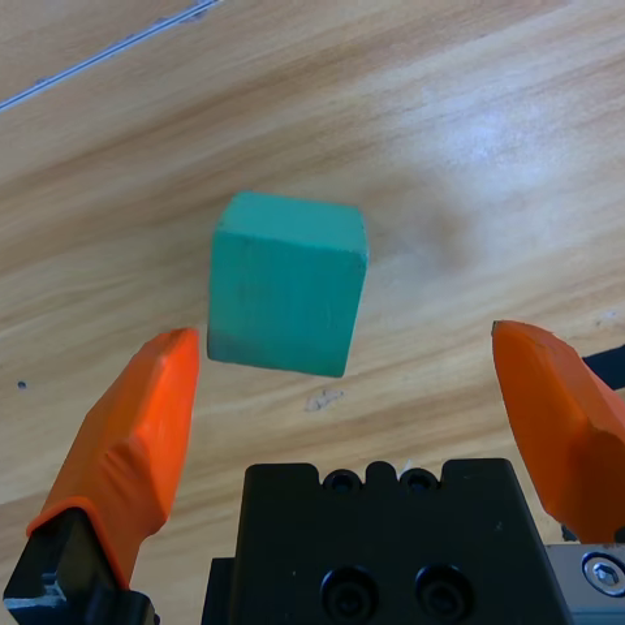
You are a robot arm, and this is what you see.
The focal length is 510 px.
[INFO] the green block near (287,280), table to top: 1.6 inches.
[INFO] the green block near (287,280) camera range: 5.4 inches.
